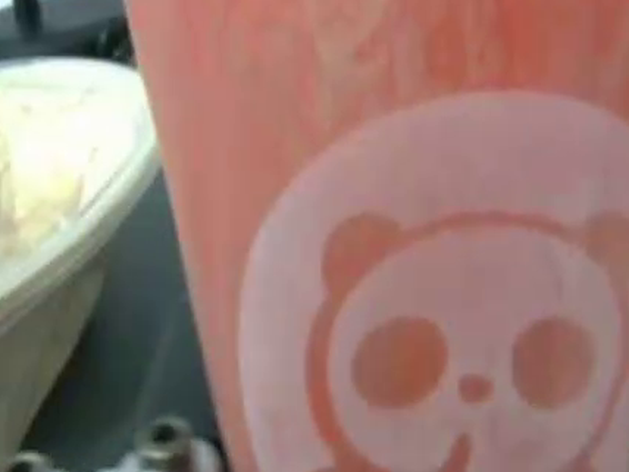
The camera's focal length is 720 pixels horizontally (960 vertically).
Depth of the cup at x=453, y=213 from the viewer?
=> approximately 5.8 cm
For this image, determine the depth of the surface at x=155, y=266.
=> approximately 34.3 cm
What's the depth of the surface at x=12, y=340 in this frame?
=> approximately 21.5 cm
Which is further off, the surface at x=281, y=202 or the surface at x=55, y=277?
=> the surface at x=55, y=277
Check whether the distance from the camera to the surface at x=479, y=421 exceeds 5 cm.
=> yes
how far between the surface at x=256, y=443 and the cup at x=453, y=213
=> approximately 3.0 cm
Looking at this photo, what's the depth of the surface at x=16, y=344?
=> approximately 21.9 cm
